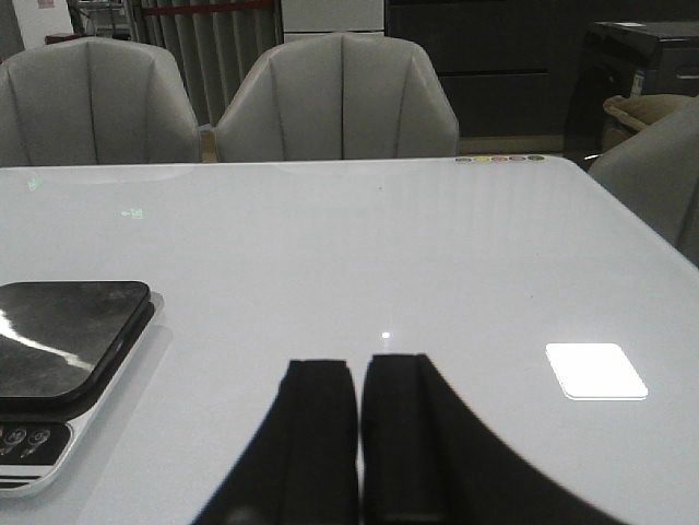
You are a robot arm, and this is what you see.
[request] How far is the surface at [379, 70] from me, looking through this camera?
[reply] 43.0 in
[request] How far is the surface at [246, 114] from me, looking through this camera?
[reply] 42.0 in
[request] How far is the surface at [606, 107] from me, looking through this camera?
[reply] 61.8 in
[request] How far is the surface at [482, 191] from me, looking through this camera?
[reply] 28.4 in
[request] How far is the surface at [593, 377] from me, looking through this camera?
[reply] 15.2 in
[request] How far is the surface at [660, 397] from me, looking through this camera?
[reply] 14.5 in
